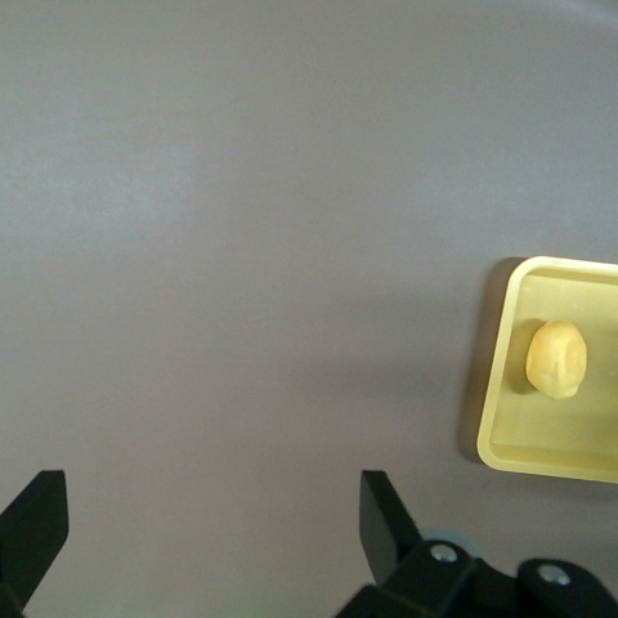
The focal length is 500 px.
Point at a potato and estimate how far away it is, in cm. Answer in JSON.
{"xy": [556, 358], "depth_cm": 57.0}
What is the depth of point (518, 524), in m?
0.637
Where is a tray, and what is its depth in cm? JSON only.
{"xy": [500, 386], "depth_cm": 59.5}
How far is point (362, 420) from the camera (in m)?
0.625
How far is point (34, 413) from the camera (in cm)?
63.8
